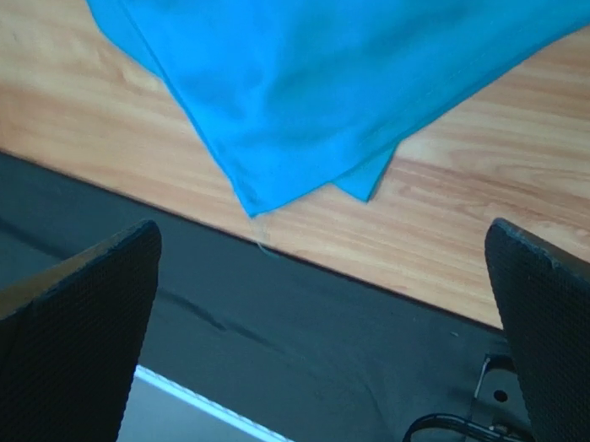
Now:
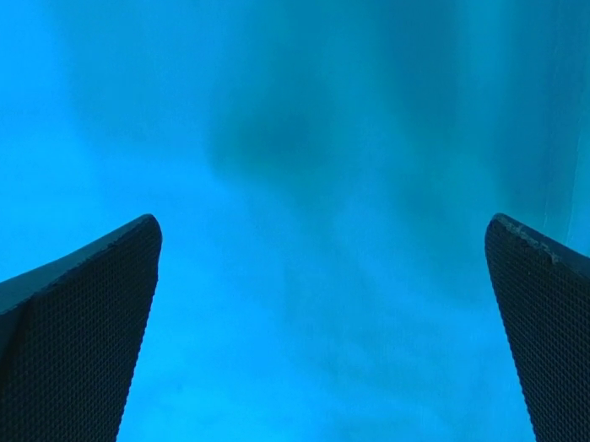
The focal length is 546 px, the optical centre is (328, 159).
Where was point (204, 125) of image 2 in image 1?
out of view
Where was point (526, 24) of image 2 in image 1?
out of view
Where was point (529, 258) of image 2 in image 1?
on the gripper
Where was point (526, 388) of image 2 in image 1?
on the gripper
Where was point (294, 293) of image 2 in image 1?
out of view
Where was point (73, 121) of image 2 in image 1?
out of view
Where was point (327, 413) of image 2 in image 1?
out of view
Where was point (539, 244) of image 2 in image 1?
on the gripper
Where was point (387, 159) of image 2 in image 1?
out of view
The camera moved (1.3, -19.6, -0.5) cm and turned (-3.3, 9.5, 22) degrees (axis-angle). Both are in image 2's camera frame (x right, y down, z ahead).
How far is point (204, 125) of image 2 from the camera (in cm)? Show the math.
In image 1: out of view, so can't triangulate
Estimated depth ≈ 16.9 cm
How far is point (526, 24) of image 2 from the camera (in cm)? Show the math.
In image 1: out of view, so can't triangulate
Estimated depth ≈ 14.3 cm
